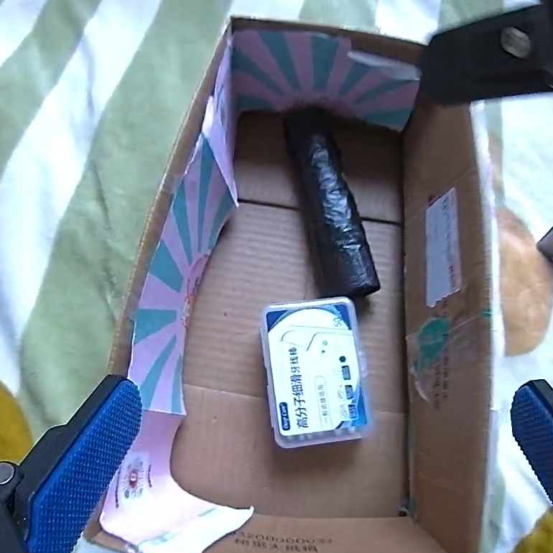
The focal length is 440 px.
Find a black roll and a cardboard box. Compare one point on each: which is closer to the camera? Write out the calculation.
Black roll: at (341, 252), depth ≈ 29.8 cm
Cardboard box: at (385, 508), depth ≈ 24.9 cm
Depths: 24.9 < 29.8
Closer: cardboard box
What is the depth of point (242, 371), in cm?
27.7
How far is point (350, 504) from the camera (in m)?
0.248
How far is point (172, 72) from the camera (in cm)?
34.5
